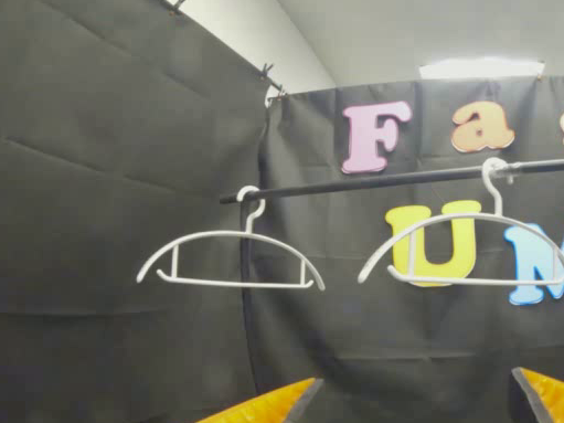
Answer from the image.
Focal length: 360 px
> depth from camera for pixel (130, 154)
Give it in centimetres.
96.4 centimetres.
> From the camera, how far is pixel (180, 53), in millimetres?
1143 millimetres.
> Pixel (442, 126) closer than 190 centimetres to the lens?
Yes.
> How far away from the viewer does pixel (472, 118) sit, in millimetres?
1033 millimetres.
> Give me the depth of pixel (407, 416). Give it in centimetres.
82.5 centimetres.
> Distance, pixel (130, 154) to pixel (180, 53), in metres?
0.480 metres.
